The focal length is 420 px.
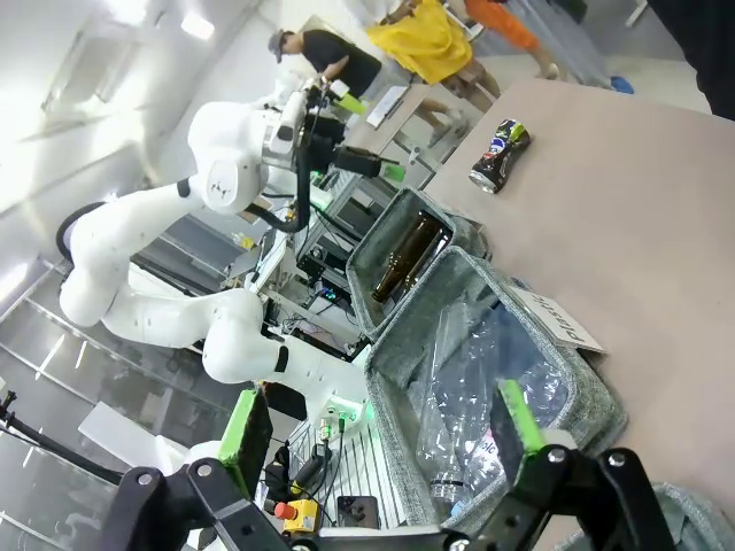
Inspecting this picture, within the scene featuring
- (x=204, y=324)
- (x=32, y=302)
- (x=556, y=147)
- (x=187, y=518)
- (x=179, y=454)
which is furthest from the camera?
(x=32, y=302)

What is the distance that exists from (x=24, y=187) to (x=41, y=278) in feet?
3.055

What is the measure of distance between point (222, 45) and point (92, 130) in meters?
2.295

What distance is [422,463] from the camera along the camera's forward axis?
452mm

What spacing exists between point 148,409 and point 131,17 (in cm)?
284.2

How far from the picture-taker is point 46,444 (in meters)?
0.448

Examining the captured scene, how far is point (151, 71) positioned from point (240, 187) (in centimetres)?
332.4

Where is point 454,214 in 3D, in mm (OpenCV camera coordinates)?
(141, -115, 667)

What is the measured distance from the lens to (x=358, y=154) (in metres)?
0.608

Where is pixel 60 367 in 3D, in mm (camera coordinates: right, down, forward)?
(-2243, 607, 2438)

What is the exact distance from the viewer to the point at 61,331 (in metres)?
2.585

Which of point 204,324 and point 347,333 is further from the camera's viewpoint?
point 347,333

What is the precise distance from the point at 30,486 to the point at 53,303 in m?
1.435

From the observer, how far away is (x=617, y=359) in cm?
35.7

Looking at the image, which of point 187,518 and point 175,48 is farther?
point 175,48

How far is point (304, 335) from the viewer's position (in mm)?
2552

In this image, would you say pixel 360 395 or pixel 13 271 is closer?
pixel 360 395

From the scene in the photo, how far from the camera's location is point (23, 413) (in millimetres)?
2018

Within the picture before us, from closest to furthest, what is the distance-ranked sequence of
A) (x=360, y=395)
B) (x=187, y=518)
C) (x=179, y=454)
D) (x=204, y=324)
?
(x=187, y=518)
(x=204, y=324)
(x=360, y=395)
(x=179, y=454)

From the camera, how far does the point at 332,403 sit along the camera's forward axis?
0.920 meters

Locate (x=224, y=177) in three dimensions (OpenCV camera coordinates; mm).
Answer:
(-222, -167, 610)

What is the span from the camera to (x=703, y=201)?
33.5 centimetres

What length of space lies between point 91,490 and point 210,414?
4.075 ft
